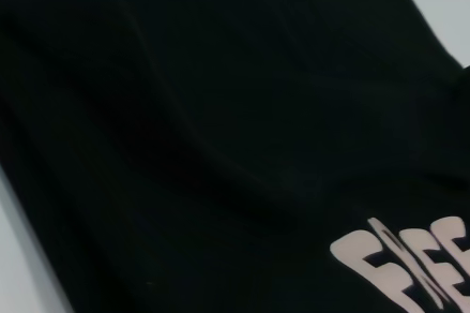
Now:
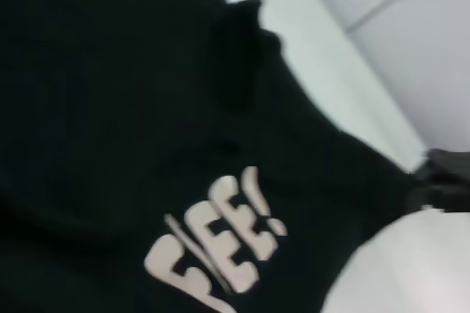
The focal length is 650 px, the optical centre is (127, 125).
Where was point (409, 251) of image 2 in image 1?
out of view
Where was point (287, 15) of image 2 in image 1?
out of view
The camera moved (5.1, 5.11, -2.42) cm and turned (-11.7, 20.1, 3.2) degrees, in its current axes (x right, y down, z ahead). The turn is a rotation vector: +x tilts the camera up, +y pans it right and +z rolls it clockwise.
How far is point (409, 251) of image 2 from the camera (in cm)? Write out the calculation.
Match in image 1: out of view, so can't triangulate
Depth ≈ 58.1 cm
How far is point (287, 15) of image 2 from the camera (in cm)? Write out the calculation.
Match in image 1: out of view, so can't triangulate
Depth ≈ 74.3 cm
